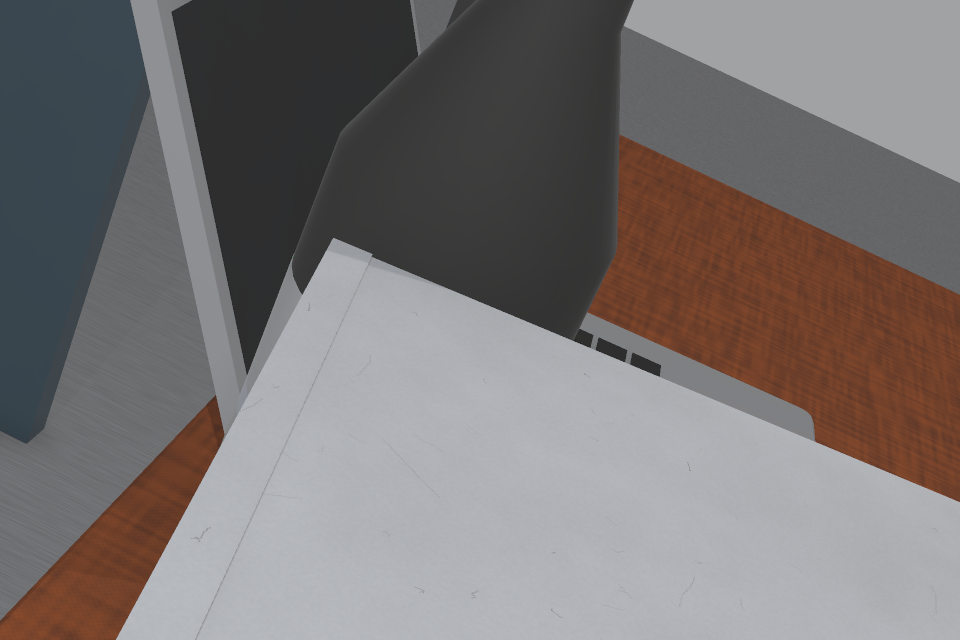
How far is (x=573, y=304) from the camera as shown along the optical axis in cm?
36.7

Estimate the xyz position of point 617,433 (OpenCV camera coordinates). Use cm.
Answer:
(2.9, 2.4, 31.5)

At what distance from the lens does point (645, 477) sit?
0.996 ft

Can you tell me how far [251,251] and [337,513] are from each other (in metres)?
0.255

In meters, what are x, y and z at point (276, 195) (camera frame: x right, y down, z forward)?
(-0.071, -0.043, 0.523)

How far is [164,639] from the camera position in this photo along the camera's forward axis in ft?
0.682

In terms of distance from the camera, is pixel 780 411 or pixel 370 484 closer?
pixel 370 484

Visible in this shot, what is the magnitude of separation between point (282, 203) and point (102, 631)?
0.159 m

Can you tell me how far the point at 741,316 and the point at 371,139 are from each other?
0.583 m

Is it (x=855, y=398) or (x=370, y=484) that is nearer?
(x=370, y=484)

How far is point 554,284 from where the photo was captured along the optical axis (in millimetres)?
357

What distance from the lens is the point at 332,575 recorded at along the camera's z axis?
0.773 feet

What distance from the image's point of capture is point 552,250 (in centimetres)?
35.2

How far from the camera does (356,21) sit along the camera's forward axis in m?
0.638

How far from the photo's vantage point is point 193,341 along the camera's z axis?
2.096m

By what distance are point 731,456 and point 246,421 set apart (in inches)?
4.57

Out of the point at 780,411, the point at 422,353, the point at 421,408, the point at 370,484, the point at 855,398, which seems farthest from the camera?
the point at 855,398

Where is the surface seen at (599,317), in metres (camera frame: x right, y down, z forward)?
(0.066, -0.001, 0.823)

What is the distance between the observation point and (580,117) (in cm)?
35.0

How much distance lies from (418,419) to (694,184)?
2.759 feet

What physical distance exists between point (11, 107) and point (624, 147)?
77.9cm

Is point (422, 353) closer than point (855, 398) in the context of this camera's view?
Yes

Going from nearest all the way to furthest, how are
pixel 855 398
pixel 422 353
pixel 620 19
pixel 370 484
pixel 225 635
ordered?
pixel 225 635 → pixel 370 484 → pixel 422 353 → pixel 620 19 → pixel 855 398
